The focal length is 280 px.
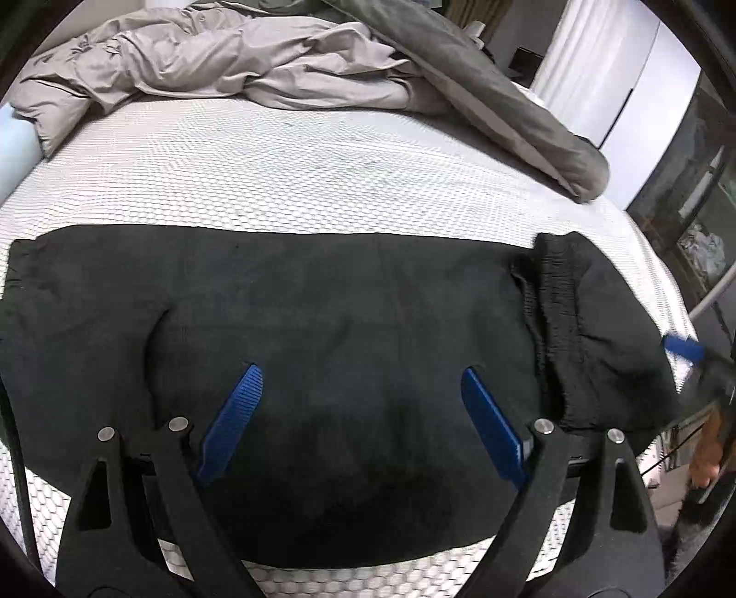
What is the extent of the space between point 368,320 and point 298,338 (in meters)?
0.049

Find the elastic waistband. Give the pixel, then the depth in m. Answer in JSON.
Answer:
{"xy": [552, 295], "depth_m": 0.248}

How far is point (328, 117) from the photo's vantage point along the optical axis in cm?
47.4

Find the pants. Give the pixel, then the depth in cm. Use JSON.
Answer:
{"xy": [321, 322], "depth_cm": 18.3}

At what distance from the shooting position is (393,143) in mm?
448

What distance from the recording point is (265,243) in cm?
20.8

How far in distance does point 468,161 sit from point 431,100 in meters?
0.208

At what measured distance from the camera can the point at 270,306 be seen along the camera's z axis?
0.593 ft

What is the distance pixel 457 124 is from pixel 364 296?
617 millimetres

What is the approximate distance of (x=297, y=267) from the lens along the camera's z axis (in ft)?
0.663

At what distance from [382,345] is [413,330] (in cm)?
2.7

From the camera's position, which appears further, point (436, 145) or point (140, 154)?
point (436, 145)

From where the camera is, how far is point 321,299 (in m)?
0.192

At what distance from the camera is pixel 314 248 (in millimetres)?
215

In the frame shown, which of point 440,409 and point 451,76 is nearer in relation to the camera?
point 440,409

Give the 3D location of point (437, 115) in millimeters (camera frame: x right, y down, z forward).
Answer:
(185, -431, 575)

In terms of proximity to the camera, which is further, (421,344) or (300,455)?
(421,344)

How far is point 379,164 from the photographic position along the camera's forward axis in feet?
1.235

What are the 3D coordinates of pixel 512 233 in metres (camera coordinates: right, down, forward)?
(0.211, -0.083, 0.351)
